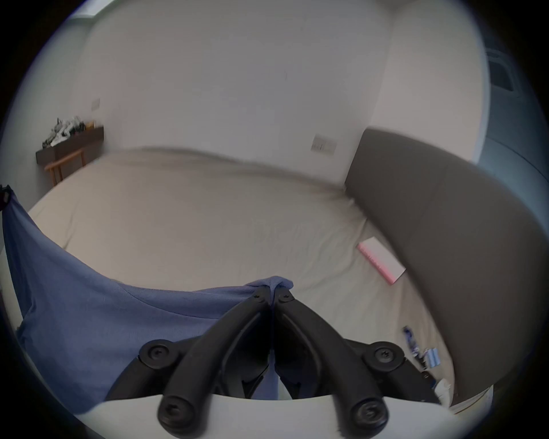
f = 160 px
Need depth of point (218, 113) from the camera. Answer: From the lens, point (218, 113) is about 90.9 centimetres away.
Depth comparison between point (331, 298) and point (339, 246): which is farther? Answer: Of the two, point (331, 298) and point (339, 246), the farther is point (339, 246).
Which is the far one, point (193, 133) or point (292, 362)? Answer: Between point (292, 362) and point (193, 133), the one that lies farther from the camera is point (193, 133).
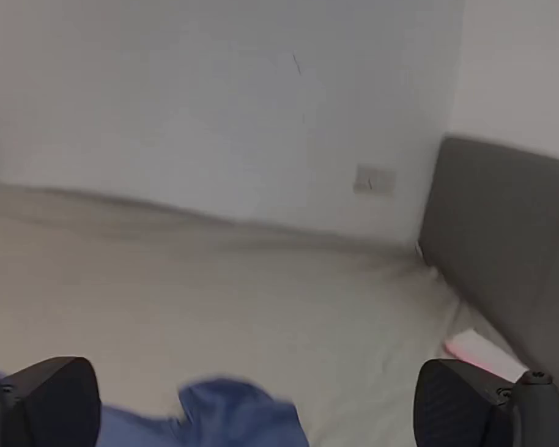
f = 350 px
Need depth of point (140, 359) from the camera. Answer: From the lens, point (140, 359) is about 58.8 centimetres away.
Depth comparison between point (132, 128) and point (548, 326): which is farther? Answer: Of the two, point (132, 128) and point (548, 326), the farther is point (132, 128).
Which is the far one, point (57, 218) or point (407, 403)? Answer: Between point (407, 403) and point (57, 218), the one that lies farther from the camera is point (57, 218).
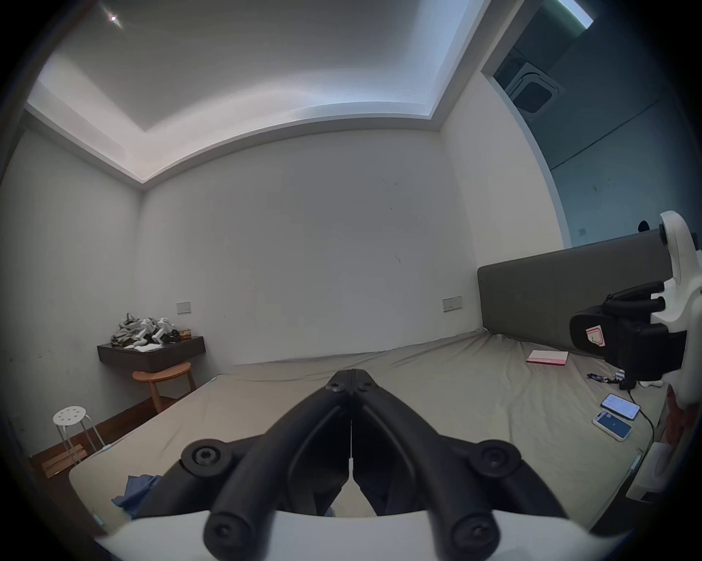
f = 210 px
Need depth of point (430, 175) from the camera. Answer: From the lens, point (430, 175) is about 152.4 centimetres away.
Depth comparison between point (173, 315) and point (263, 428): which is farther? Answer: Of the two, point (173, 315) and point (263, 428), the farther is point (173, 315).
